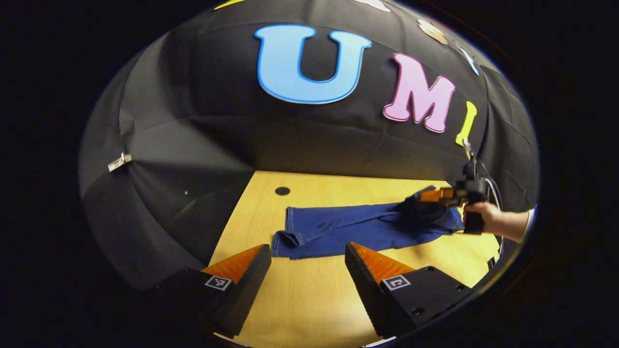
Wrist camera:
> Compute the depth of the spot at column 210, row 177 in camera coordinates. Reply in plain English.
Measured from the camera, the spot at column 210, row 177 is 49.1 cm away.
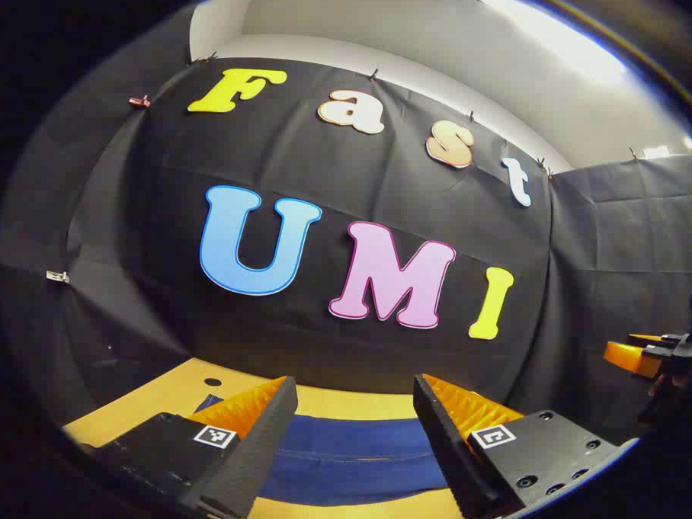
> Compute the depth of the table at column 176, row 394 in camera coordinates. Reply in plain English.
Measured from the camera, the table at column 176, row 394 is 40.9 cm away.
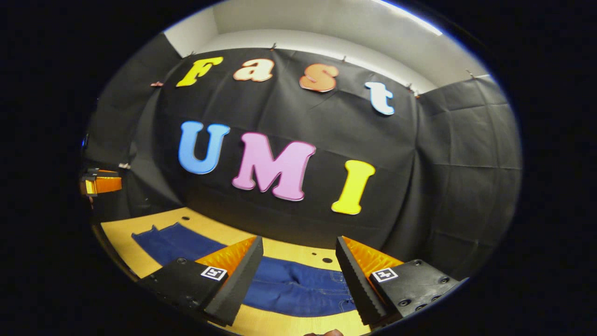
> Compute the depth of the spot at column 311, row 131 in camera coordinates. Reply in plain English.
Measured from the camera, the spot at column 311, row 131 is 72.6 cm away.
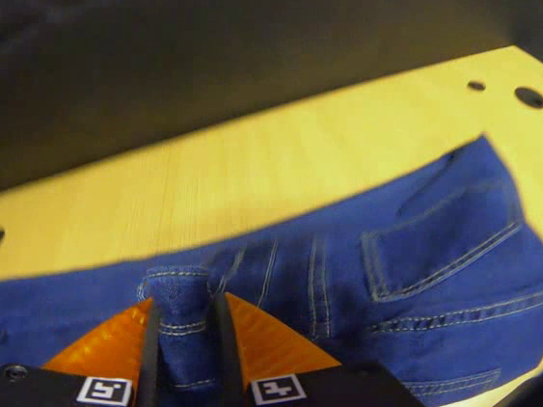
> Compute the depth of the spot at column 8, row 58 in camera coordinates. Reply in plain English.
Measured from the camera, the spot at column 8, row 58 is 18.7 cm away.
